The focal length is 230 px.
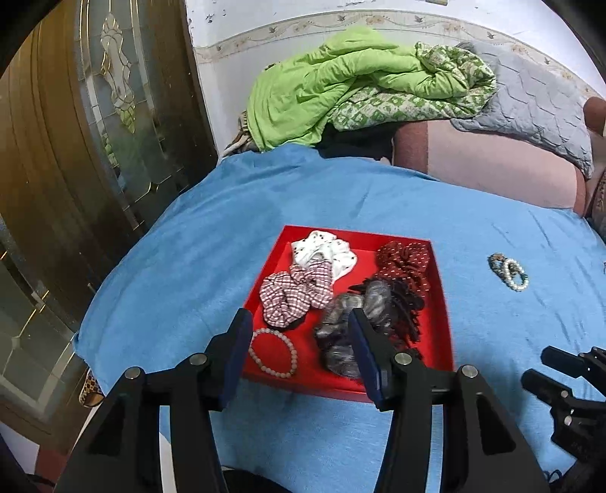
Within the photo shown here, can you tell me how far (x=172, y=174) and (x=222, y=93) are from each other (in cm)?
49.0

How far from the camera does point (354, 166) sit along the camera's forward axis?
1.969 feet

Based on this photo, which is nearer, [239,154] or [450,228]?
[450,228]

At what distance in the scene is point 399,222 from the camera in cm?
41.7

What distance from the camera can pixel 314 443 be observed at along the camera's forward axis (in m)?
0.170

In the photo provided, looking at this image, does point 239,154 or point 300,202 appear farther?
point 239,154

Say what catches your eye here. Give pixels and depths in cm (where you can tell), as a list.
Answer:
- grey blanket (530, 99)
- pink bead bracelet (292, 350)
- blue cloth (181, 265): 37.5 cm
- red tray (311, 386): 19.0 cm
- green quilt (341, 83): 57.2 cm
- white dotted scrunchie (325, 251): 30.1 cm

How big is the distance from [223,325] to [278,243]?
14.3 cm

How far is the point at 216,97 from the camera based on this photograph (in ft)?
3.048

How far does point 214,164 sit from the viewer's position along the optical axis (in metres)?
1.079

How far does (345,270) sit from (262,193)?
30.9cm

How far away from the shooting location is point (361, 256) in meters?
0.352

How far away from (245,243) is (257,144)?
0.469m

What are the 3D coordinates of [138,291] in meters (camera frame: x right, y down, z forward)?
(-0.284, 0.066, 0.332)

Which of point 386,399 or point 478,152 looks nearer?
point 386,399

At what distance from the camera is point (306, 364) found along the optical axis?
232mm

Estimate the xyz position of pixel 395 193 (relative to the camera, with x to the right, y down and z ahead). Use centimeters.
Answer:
(21.9, -14.2, 50.3)

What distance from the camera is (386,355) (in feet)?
0.258
